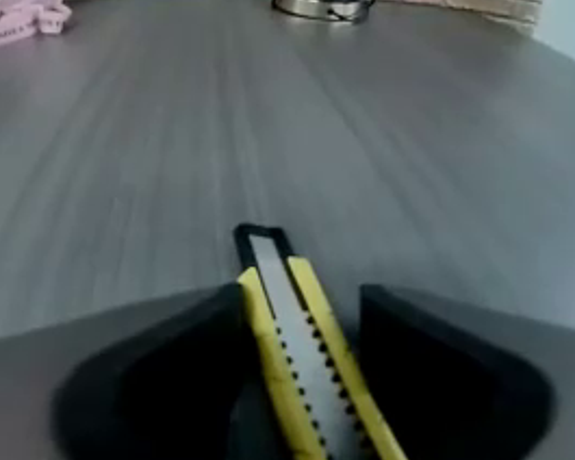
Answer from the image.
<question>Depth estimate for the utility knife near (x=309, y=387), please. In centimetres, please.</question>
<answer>10.0 cm.</answer>
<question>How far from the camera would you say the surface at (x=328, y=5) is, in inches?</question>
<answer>14.9 in.</answer>
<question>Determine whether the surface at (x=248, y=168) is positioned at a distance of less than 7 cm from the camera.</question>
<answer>Nope.</answer>
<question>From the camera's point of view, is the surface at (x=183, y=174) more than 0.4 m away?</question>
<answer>Nope.</answer>
